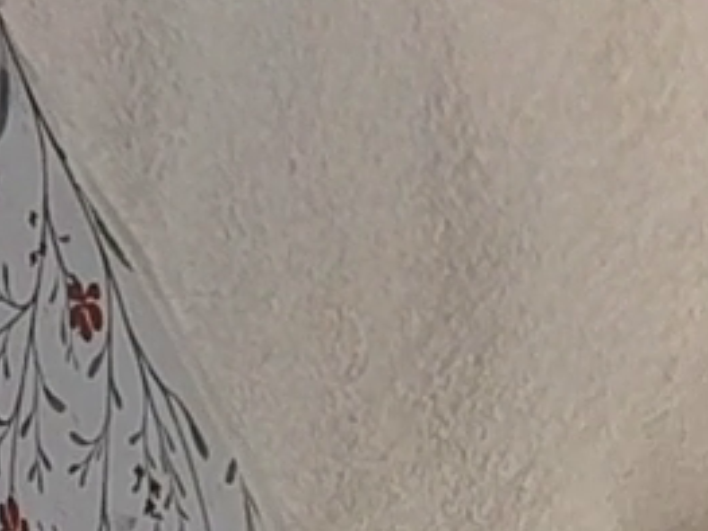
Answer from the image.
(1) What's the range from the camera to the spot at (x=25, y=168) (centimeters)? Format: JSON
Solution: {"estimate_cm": 23.9}
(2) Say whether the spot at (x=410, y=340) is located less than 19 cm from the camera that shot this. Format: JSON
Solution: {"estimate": true}
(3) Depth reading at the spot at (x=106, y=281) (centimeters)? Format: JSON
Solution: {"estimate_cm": 21.3}
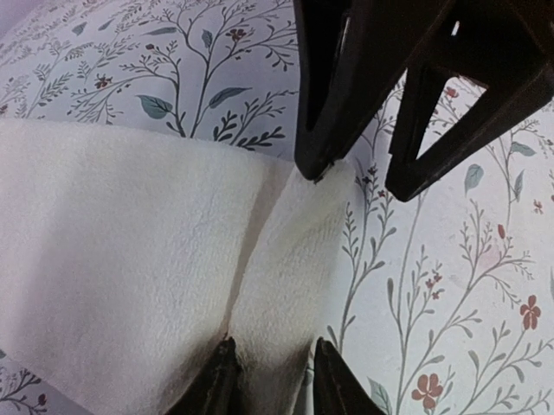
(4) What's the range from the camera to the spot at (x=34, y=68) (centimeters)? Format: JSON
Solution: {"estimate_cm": 19.6}
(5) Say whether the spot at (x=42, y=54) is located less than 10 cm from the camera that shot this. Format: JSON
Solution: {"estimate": false}
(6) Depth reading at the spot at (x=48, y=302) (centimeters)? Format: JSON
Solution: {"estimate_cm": 9.6}
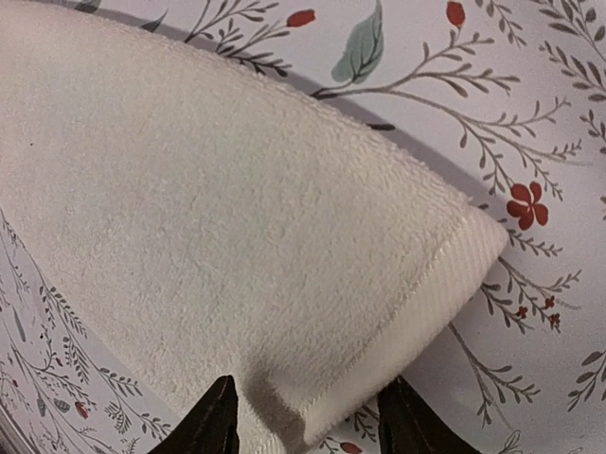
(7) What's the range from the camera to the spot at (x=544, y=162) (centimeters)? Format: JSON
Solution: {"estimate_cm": 7.7}
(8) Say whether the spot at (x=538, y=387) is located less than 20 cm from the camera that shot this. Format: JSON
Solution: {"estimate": true}
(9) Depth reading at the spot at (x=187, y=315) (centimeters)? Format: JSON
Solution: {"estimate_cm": 10.2}
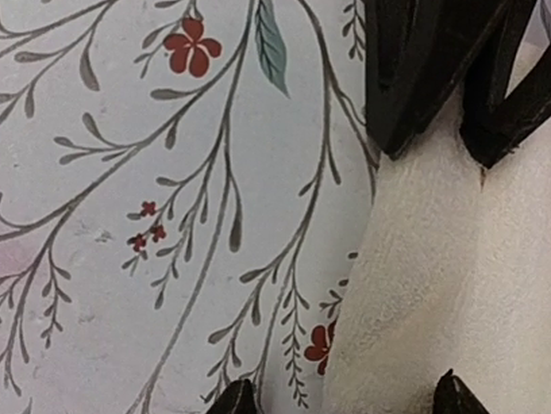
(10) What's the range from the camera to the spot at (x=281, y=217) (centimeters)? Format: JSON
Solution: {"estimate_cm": 12.0}
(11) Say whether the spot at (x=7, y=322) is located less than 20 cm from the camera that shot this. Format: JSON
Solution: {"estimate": true}
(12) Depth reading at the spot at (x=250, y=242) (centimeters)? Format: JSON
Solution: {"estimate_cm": 11.8}
